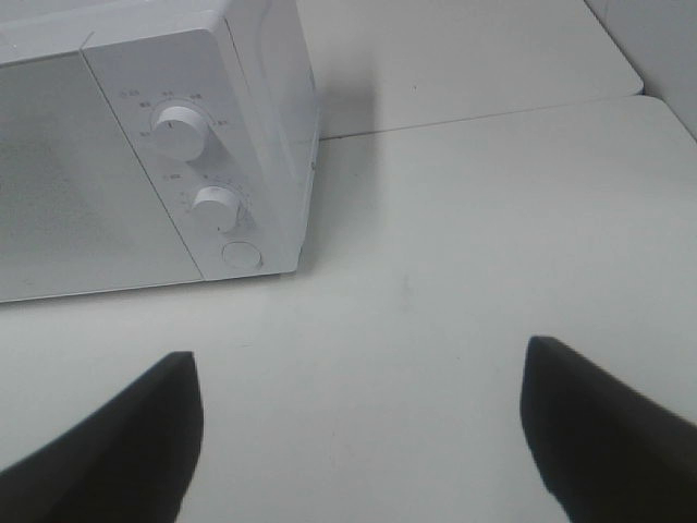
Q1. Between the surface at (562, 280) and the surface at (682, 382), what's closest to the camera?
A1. The surface at (682, 382).

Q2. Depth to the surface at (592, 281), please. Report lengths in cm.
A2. 38.3cm.

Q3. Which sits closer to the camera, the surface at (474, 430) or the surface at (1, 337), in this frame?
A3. The surface at (474, 430).

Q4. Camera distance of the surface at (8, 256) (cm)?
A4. 40.0cm.

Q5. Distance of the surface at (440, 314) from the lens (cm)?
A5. 38.0cm.

